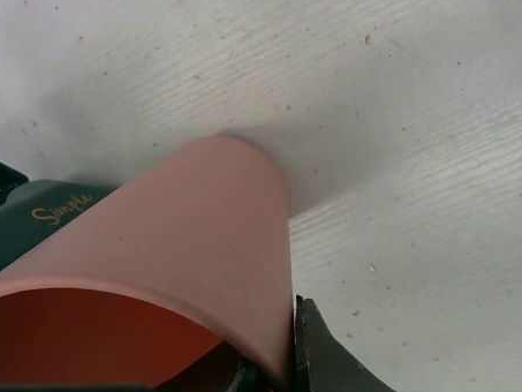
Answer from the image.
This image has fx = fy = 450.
how far to the pink cup from the fingertips
Use mm. Answer: 62 mm.
